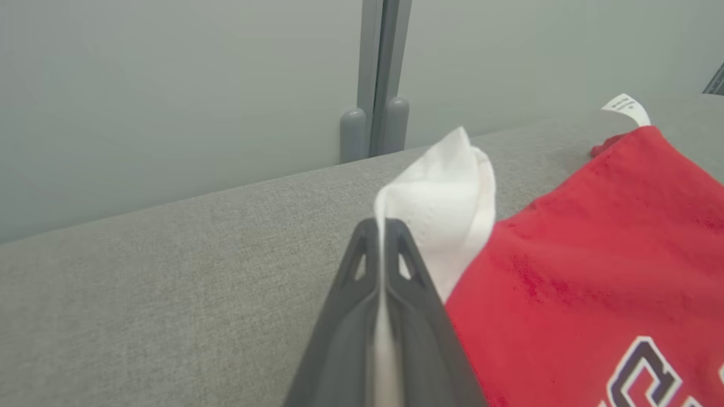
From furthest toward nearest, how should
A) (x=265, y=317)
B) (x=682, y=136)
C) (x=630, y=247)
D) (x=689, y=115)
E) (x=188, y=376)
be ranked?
(x=689, y=115)
(x=682, y=136)
(x=630, y=247)
(x=265, y=317)
(x=188, y=376)

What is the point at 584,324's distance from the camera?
16.4 cm

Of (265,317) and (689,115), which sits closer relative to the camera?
(265,317)

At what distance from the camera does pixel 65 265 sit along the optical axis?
0.19 m

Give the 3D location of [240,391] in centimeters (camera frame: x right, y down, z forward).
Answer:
(-4.6, 7.1, 14.5)

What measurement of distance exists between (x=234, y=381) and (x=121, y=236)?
111 millimetres

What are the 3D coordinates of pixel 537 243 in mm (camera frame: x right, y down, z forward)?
(92, 21, 192)

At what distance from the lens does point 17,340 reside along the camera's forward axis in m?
0.16

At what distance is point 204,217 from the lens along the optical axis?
0.718ft

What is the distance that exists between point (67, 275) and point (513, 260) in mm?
215

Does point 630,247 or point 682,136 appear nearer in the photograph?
point 630,247

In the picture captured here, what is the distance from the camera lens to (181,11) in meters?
0.32

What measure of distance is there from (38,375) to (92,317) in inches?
1.07

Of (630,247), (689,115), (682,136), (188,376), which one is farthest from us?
(689,115)

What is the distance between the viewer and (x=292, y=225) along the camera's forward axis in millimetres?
215

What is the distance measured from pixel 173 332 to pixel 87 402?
0.04 m

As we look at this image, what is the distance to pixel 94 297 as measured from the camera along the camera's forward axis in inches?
6.90

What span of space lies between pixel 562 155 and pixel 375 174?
0.15 meters

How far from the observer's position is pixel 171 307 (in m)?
0.17

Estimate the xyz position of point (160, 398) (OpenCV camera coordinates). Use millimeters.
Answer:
(-74, 72, 142)

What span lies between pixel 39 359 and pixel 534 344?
0.662 ft

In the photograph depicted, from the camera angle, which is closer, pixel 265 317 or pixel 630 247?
pixel 265 317

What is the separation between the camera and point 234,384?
0.482ft
